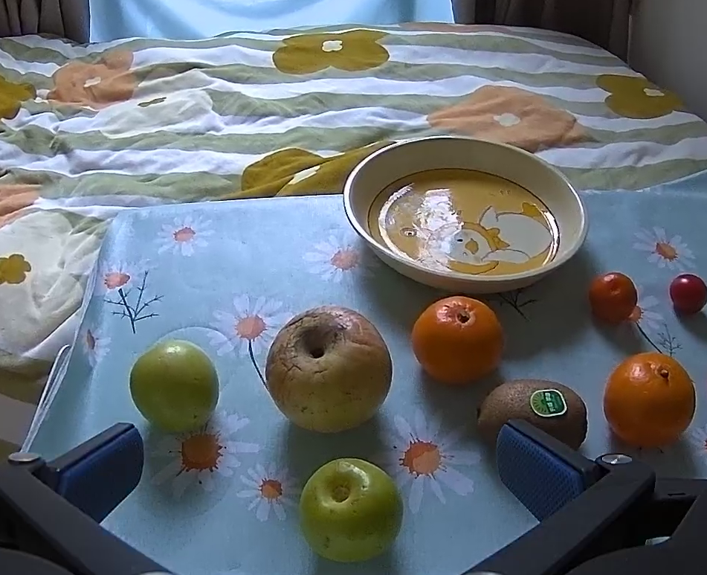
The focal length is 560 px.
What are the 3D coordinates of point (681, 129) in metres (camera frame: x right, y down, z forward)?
(0.635, -0.305, 0.903)

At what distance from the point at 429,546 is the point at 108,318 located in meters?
0.285

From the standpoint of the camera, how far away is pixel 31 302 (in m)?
0.671

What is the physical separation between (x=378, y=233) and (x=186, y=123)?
70.7 centimetres

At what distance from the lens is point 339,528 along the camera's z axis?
0.794 ft

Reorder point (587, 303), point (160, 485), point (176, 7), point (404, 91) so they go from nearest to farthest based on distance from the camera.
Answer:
point (160, 485), point (587, 303), point (404, 91), point (176, 7)

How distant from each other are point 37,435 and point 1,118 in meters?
1.048

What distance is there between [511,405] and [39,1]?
1715 mm

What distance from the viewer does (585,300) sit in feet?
1.314

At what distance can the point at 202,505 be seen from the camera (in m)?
0.291

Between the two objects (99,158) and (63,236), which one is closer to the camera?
(63,236)

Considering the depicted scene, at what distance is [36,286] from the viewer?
2.266 feet

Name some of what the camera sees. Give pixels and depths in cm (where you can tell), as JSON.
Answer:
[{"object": "flowered quilt", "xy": [151, 113], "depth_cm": 103.7}, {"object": "big russet apple", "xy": [328, 369], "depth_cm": 29.0}, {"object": "kiwi", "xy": [534, 410]}, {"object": "empty cream bowl", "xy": [574, 201], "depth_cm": 44.0}]

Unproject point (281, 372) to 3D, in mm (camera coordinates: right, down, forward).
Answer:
(-39, 46, 298)

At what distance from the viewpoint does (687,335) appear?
1.220 ft

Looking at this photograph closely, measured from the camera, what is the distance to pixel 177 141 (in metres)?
0.965

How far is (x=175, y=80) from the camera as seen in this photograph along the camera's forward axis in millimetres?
1118

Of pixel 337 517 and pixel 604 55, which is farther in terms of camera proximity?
pixel 604 55
